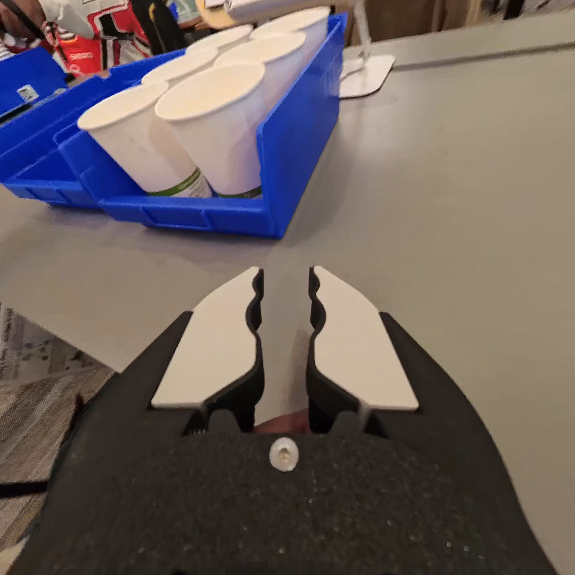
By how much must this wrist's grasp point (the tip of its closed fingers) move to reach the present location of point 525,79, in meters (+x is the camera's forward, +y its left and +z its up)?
(0.163, -0.302, 0.255)

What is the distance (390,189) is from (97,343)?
12.22 inches

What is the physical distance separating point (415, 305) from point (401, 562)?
0.153m

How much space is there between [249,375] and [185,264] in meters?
0.206

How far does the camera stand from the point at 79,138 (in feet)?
0.770

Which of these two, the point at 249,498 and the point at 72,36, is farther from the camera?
the point at 72,36

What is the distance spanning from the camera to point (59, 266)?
0.961 feet

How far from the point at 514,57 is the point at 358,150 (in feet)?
0.962

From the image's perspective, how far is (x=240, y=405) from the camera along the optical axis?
7.1 cm

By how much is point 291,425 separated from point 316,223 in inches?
6.94

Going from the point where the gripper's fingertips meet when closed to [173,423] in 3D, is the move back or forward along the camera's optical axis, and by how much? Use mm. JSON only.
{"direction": "back", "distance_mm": 85}

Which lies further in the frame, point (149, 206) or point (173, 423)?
point (149, 206)

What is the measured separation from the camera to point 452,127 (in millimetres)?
282

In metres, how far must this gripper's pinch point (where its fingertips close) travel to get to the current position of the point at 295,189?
0.132

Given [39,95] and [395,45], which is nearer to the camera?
[395,45]

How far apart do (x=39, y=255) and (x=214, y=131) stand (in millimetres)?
320

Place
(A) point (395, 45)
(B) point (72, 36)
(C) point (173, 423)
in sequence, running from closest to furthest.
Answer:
1. (C) point (173, 423)
2. (A) point (395, 45)
3. (B) point (72, 36)

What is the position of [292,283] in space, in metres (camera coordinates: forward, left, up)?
(0.203, -0.004, 0.003)

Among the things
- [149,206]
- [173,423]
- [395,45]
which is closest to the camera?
[173,423]

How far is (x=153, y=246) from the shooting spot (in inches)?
10.84

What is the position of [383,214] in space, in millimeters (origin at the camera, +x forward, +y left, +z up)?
(226, -90, 69)

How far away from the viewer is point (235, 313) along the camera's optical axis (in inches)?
3.64

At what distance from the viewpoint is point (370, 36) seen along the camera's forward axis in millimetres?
1219

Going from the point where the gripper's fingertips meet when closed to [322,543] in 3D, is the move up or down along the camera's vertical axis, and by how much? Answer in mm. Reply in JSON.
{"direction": "down", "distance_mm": 51}

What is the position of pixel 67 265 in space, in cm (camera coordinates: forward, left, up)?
(29.1, 26.5, 2.7)

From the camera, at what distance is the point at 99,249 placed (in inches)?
11.63

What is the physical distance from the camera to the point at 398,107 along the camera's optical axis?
0.338 meters
